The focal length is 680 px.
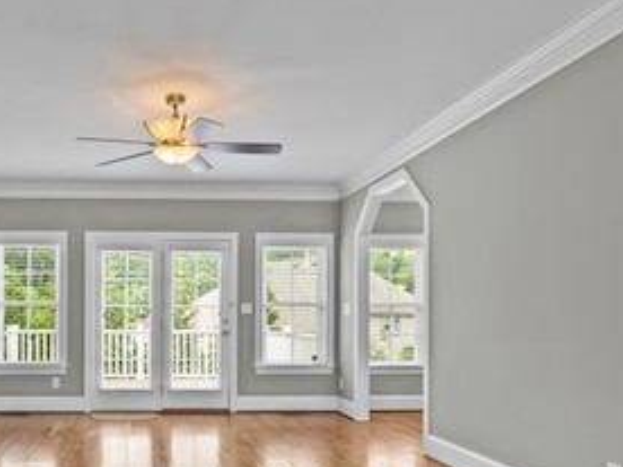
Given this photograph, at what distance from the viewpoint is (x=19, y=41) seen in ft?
12.8

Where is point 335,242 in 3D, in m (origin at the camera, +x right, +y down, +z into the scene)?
(0.24, 0.14, 8.77)

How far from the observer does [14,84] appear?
458cm

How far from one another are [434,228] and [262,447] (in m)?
2.39

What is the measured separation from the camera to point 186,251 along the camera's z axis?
8.34 m

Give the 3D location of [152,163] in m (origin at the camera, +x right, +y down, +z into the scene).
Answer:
(-1.68, -0.73, 7.08)

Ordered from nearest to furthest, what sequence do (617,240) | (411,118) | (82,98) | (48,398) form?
(617,240) → (82,98) → (411,118) → (48,398)

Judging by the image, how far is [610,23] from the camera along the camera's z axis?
4.05m

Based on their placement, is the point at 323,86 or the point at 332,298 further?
the point at 332,298

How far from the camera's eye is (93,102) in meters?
5.01

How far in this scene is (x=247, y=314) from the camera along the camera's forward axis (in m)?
8.44

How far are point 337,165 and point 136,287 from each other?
109 inches

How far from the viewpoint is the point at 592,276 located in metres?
4.07

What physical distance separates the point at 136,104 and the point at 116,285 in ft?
11.6

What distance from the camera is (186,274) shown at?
8298 millimetres

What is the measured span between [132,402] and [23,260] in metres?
2.20

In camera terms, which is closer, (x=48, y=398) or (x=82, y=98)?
(x=82, y=98)

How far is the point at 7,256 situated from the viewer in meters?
7.81

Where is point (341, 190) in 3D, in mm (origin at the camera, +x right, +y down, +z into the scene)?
(303, -490, 8731)

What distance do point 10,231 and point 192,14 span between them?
5138 mm

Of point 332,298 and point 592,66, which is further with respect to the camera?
point 332,298

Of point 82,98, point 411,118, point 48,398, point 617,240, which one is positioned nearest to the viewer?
point 617,240

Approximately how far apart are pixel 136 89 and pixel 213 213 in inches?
148
